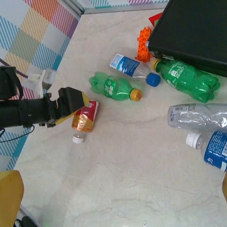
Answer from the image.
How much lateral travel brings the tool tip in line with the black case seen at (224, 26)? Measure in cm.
20.6 right

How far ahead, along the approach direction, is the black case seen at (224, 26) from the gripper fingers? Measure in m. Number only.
0.358

